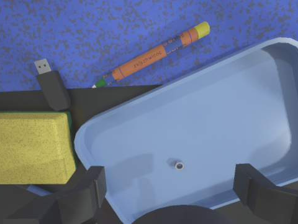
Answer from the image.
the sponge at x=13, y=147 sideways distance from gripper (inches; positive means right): -5.5
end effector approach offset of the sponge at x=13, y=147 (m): 0.028
